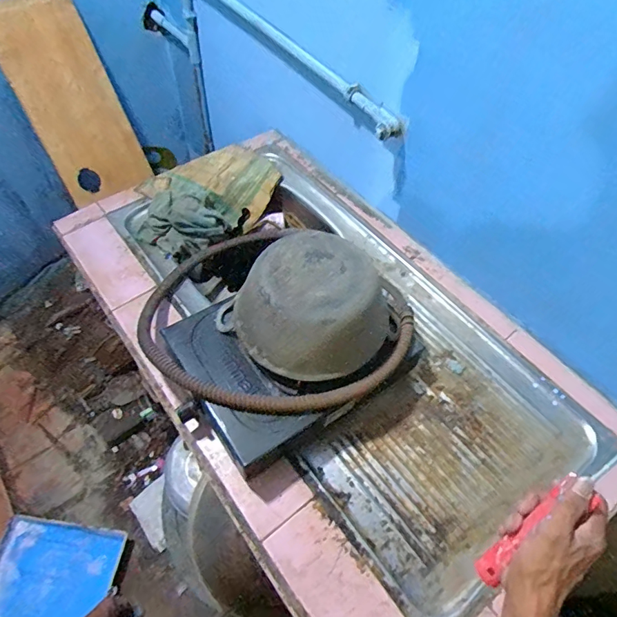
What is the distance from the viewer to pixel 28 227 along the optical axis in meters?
1.59

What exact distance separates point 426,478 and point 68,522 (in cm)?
120.9

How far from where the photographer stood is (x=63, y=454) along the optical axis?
1526 mm

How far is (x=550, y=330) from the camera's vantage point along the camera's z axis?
826mm

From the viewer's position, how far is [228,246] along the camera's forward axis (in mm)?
1030

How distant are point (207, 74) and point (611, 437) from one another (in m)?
1.38

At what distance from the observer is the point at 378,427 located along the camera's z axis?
0.74 metres

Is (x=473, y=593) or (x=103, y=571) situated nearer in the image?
(x=473, y=593)

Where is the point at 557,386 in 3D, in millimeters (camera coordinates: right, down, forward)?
(448, 140, 796)

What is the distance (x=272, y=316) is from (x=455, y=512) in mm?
412

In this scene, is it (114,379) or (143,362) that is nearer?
(143,362)

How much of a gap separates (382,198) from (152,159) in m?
1.01

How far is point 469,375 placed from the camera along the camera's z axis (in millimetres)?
807

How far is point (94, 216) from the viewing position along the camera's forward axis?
1.00 m

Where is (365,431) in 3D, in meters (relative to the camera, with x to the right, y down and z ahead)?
(0.095, 0.205, 0.737)

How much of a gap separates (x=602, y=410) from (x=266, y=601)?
0.74 meters

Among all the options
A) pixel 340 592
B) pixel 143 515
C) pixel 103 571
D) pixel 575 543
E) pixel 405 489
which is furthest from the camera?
pixel 143 515

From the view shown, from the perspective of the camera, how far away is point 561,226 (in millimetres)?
745

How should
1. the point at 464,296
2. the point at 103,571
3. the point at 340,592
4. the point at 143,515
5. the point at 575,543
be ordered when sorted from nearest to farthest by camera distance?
the point at 575,543, the point at 340,592, the point at 464,296, the point at 103,571, the point at 143,515

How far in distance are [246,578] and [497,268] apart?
80.2 centimetres

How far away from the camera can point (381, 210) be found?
1.00 m

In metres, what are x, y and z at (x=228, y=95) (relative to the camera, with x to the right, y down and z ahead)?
(-0.257, -0.686, 1.426)

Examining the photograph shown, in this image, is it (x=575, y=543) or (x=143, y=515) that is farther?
(x=143, y=515)
